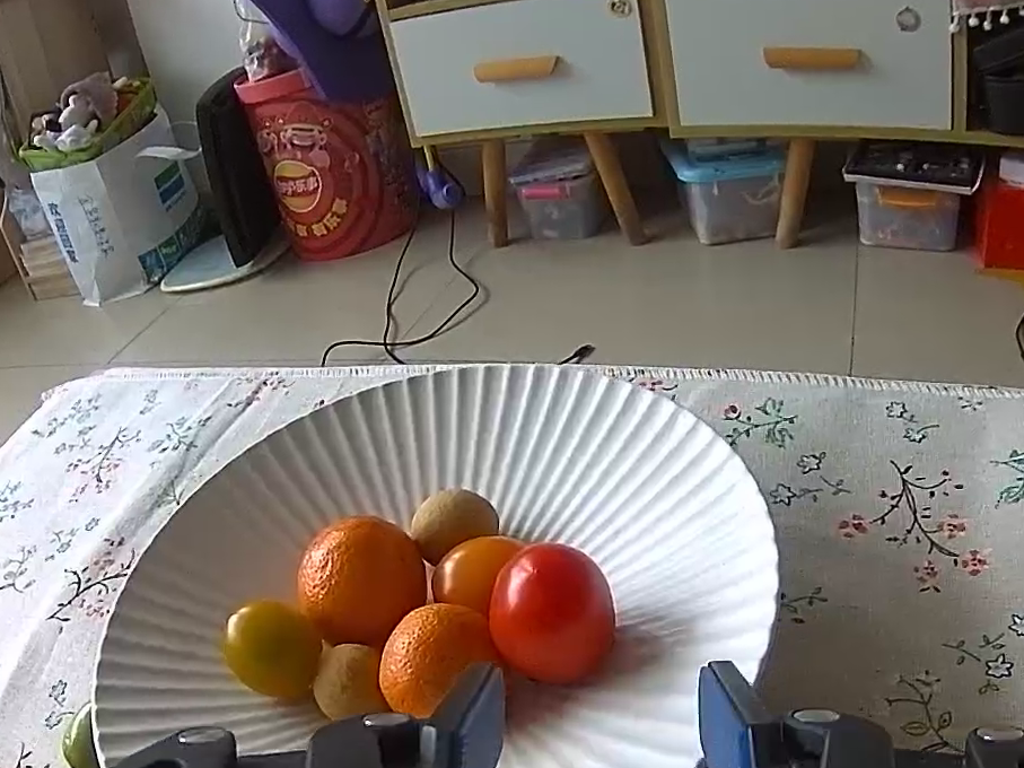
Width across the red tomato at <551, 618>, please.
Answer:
My estimate is 3.3 centimeters.
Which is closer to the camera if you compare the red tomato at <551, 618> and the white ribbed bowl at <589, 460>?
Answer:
The nearer one is the red tomato.
